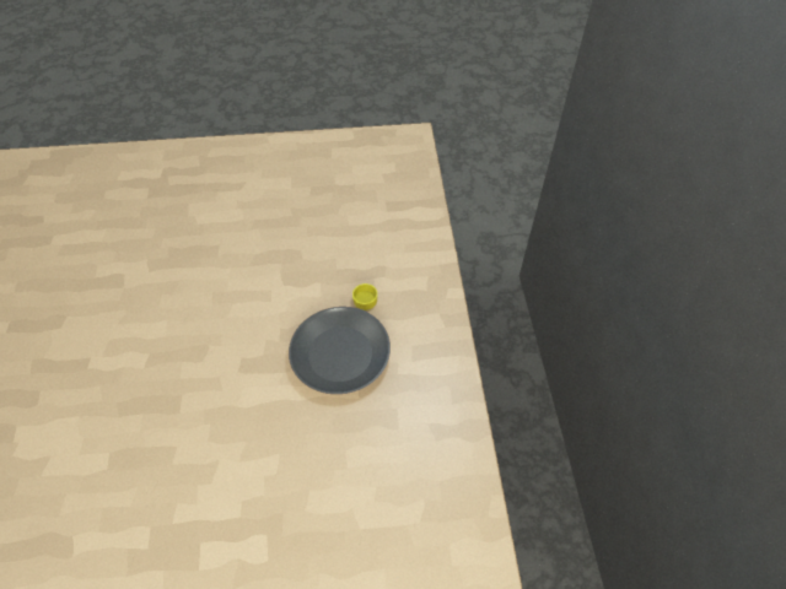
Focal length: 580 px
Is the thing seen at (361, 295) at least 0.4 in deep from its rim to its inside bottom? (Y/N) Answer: Y
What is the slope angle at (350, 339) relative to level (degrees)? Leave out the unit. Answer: 0
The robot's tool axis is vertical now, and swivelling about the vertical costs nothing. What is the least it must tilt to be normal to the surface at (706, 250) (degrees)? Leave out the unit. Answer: 90
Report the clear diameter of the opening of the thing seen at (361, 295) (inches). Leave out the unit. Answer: 1.6
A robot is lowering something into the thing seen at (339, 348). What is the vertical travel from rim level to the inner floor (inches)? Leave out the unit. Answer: 0.7
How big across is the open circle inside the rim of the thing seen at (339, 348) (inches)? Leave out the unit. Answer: 6.6
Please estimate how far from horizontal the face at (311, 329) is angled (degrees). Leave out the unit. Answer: 30
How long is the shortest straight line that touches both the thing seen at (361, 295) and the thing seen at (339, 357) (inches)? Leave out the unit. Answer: 0.5
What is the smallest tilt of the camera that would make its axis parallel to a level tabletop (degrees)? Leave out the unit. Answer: 54
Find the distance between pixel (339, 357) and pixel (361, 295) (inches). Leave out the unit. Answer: 5.5
